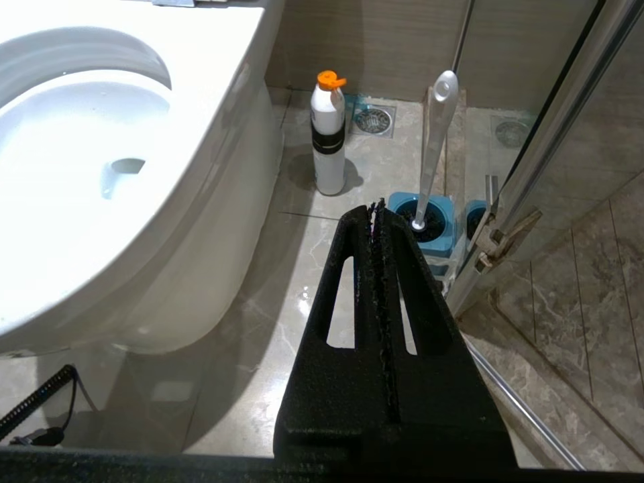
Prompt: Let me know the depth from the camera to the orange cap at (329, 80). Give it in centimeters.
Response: Maybe 68.7 cm.

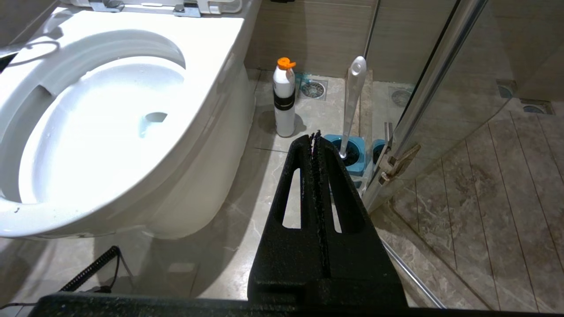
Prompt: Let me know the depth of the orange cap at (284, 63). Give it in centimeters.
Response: Maybe 70.8 cm.

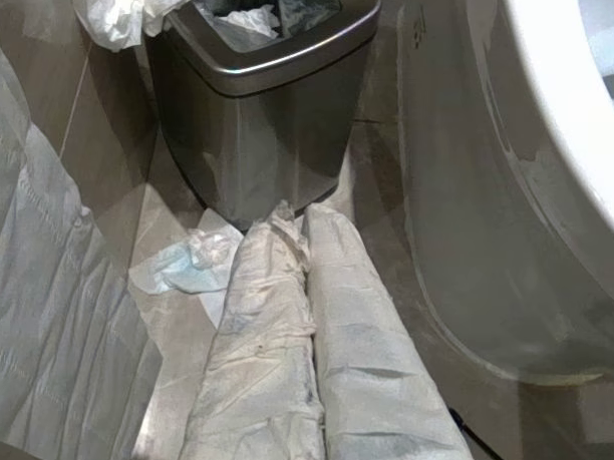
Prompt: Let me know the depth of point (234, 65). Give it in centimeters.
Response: Maybe 54.7 cm.

